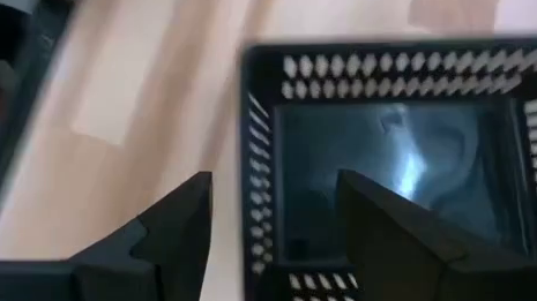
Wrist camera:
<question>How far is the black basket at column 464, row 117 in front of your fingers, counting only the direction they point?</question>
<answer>Approximately 0.098 meters.</answer>
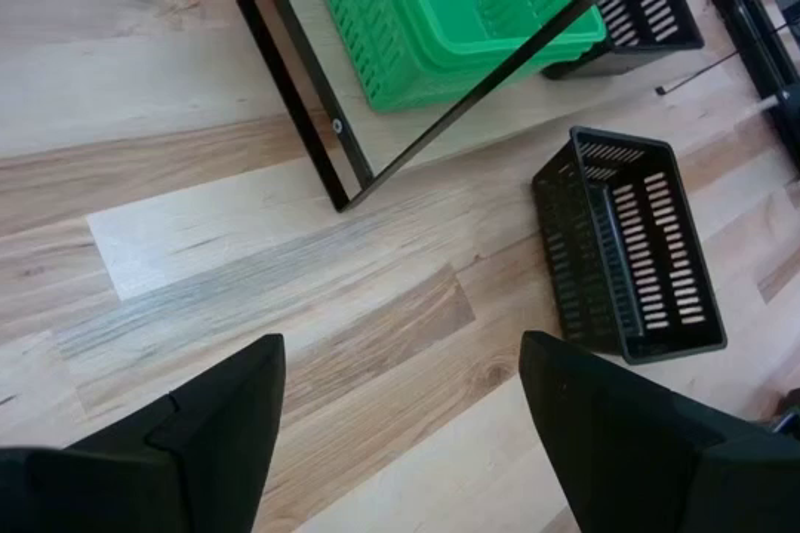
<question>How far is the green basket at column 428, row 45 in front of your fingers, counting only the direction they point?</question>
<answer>Approximately 0.118 meters.</answer>
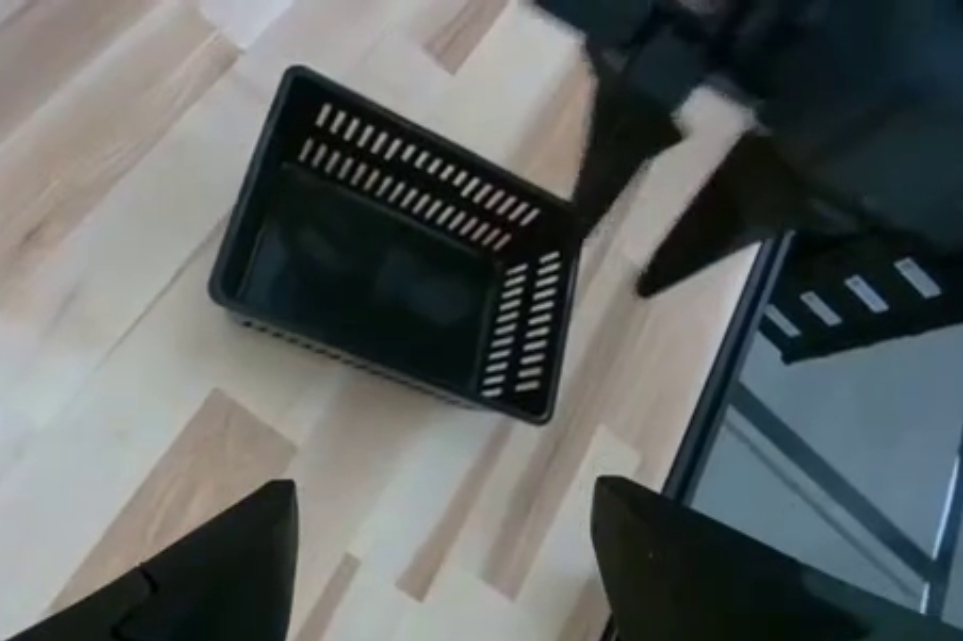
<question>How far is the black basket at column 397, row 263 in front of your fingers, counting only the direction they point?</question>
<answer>Approximately 0.259 meters.</answer>
